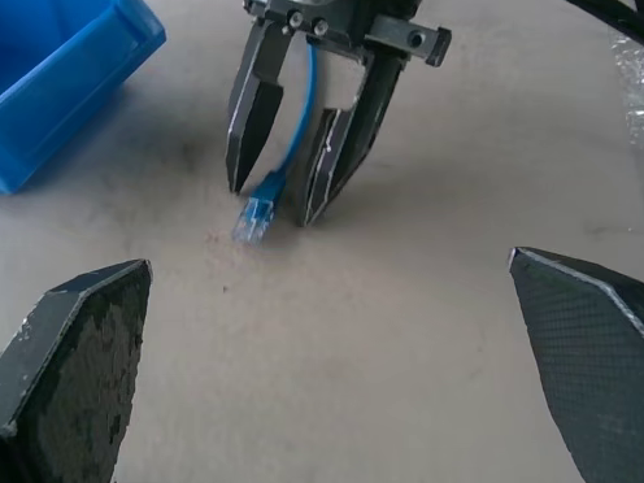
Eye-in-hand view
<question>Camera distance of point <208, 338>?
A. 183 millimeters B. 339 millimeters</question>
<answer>A</answer>
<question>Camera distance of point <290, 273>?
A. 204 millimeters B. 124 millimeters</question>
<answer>A</answer>
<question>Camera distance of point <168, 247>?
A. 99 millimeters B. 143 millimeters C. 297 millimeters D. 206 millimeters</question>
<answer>D</answer>
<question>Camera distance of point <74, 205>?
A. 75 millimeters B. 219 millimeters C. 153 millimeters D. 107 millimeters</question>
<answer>B</answer>
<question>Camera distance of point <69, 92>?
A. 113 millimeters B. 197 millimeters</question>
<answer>B</answer>
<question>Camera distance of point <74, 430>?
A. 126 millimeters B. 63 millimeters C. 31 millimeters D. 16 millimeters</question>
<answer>B</answer>
